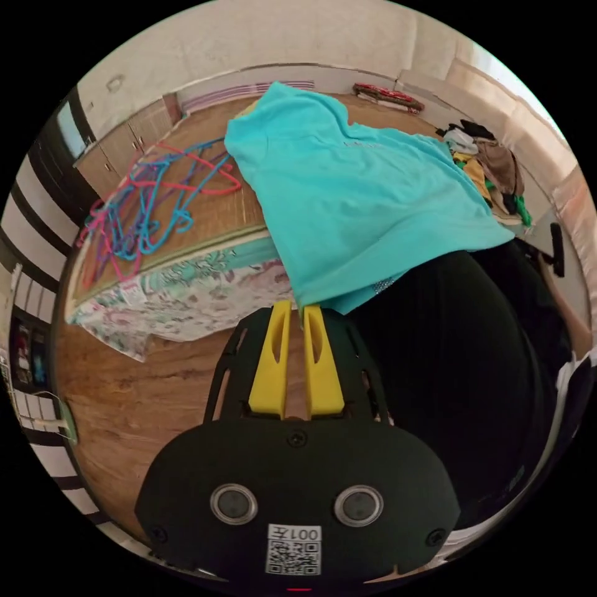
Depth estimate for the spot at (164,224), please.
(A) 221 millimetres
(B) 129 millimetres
A
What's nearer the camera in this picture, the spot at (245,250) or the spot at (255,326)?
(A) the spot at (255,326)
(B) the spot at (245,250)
A
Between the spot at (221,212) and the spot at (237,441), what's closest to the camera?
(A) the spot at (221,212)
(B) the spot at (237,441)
B
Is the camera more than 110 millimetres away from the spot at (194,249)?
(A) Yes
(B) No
A
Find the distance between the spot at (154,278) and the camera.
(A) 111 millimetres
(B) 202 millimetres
B
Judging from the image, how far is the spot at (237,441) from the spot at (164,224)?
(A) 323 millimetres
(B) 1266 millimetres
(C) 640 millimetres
A
